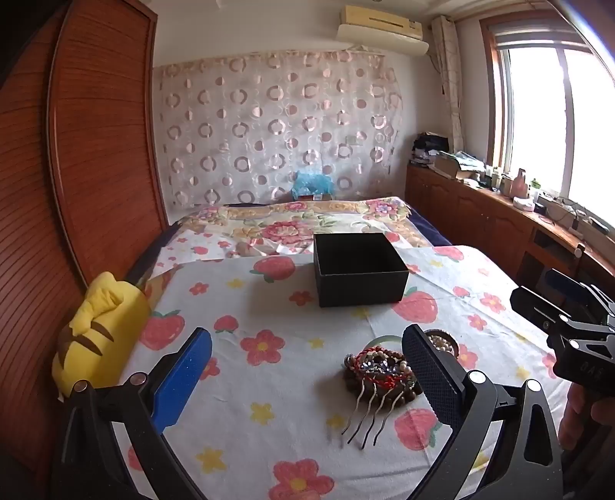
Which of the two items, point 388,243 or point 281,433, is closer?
point 281,433

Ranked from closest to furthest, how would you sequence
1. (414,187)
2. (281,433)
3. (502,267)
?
(281,433), (502,267), (414,187)

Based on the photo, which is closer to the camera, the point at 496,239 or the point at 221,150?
the point at 496,239

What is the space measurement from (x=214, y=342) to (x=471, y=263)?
50.5 cm

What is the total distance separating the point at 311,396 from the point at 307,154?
2.115 meters

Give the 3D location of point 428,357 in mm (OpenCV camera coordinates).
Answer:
(48, 38, 79)

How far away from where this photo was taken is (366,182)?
2149 millimetres

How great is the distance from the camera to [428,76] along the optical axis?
5.281 feet

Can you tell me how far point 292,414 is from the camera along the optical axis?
198mm

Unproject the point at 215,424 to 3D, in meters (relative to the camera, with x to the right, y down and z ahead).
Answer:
(-0.092, 0.162, 0.182)

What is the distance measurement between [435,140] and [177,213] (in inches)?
102.34

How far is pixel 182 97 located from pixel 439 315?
2.369 meters

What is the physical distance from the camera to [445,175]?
63.00 inches

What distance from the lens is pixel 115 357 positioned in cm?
36.8

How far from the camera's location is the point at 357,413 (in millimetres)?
197

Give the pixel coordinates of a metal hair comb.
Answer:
[374, 415]

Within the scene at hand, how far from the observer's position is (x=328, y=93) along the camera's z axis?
5.602 feet

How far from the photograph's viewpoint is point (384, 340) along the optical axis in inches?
9.91
